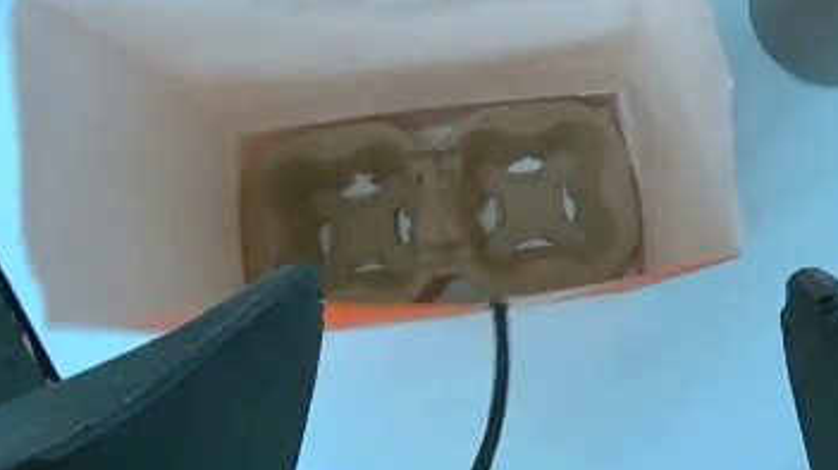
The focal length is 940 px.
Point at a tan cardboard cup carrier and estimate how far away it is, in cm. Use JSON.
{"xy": [442, 134], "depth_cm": 52.4}
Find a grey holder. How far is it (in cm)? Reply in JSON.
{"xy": [836, 15], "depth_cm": 48.0}
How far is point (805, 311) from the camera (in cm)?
13.7
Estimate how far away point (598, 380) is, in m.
0.54
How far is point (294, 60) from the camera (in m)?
0.39
